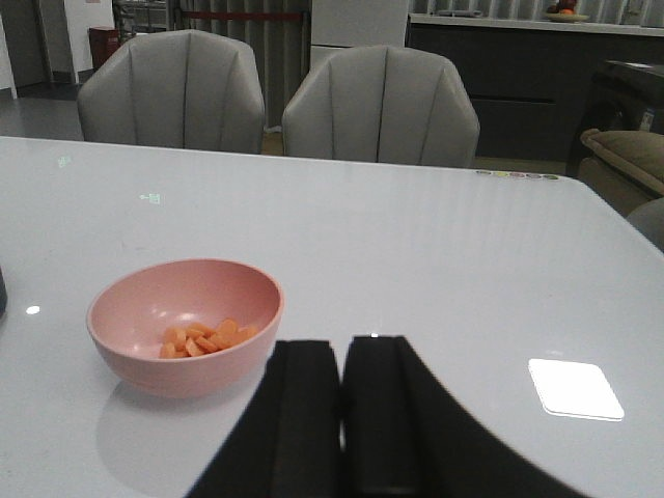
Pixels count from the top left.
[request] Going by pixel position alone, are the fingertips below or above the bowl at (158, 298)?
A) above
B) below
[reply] B) below
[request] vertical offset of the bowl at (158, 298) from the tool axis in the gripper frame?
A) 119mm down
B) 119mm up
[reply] A) 119mm down
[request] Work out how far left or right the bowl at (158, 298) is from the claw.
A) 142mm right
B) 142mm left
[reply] B) 142mm left
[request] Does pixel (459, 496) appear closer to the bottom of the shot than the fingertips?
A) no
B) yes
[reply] B) yes
